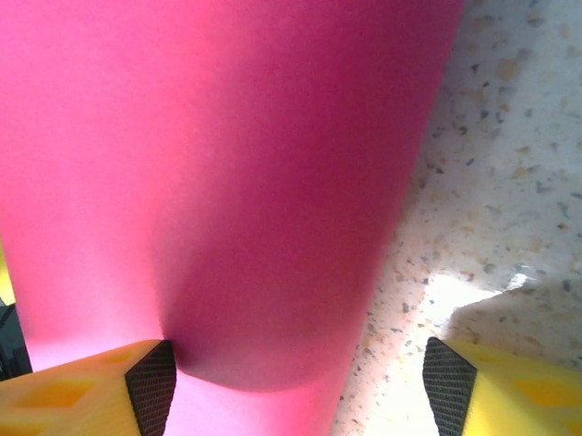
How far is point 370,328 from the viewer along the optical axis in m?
0.113

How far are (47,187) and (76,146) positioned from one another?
14 mm

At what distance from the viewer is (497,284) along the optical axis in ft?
0.269

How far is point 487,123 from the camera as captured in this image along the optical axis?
75 millimetres

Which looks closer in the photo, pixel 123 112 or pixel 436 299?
pixel 123 112

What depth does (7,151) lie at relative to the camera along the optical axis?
0.077 meters

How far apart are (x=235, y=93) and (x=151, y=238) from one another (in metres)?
0.037

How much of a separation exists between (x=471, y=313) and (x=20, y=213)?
111 millimetres

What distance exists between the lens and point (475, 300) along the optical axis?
0.285ft

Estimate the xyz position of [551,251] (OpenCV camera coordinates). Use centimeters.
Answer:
(5.3, 0.7, 7.3)

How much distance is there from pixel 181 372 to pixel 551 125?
104 mm

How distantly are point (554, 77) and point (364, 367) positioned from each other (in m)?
0.096

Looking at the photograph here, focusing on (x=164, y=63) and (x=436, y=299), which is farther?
(x=436, y=299)

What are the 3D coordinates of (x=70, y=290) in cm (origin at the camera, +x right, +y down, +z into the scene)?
(-5.7, 1.9, 9.3)

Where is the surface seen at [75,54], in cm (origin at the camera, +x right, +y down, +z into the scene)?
(-3.9, -3.0, 6.5)

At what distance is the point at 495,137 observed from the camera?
0.075 metres

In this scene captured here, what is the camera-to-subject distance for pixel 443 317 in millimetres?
94

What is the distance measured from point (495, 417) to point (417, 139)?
55 mm

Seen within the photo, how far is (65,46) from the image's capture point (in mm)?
65

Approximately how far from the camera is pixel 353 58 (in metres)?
0.061

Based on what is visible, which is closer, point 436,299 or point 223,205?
point 223,205
